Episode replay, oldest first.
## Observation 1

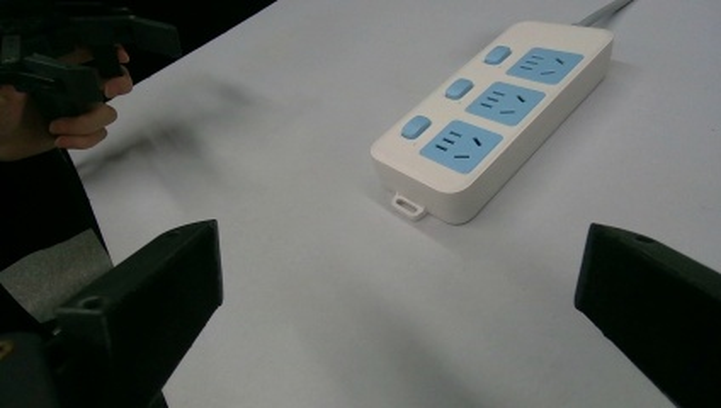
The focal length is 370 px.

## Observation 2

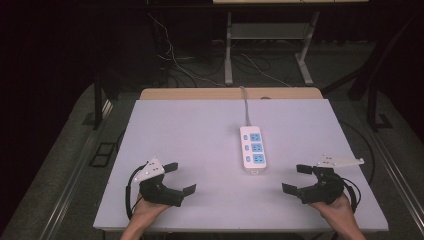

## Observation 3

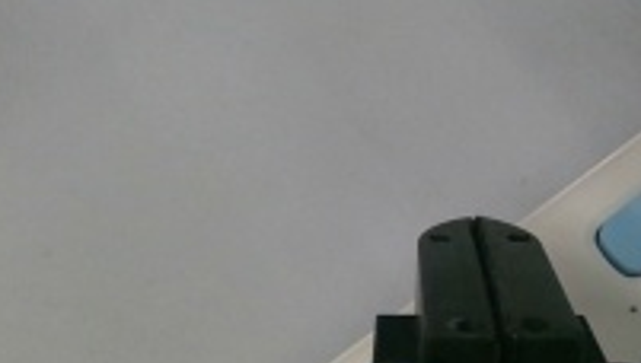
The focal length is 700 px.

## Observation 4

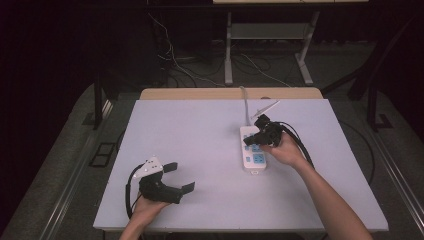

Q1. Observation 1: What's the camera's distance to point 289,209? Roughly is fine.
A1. 257 mm

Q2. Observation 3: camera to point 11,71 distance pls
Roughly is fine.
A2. 221 mm

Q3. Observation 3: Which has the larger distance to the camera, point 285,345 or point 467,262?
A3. point 285,345

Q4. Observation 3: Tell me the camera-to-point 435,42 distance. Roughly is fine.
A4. 179 mm

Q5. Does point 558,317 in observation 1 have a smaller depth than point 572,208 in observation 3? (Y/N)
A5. N

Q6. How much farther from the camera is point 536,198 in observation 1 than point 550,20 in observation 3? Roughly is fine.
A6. 32 mm

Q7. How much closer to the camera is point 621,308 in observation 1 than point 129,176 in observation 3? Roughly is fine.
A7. 114 mm

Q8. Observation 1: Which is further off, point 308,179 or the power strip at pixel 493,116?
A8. point 308,179

